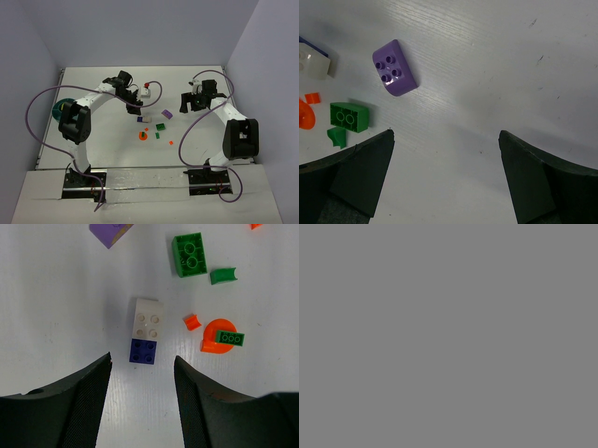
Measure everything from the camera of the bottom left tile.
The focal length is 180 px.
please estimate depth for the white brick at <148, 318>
Around 20.6 centimetres.
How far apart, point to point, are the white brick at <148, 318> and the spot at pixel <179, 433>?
Around 16.8 centimetres.
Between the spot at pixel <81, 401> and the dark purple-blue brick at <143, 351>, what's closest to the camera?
The spot at pixel <81, 401>.
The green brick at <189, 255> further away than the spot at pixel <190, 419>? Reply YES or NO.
YES.
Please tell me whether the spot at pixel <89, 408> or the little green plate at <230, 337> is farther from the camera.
The little green plate at <230, 337>.
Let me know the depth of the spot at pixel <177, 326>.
Around 24.0 centimetres.
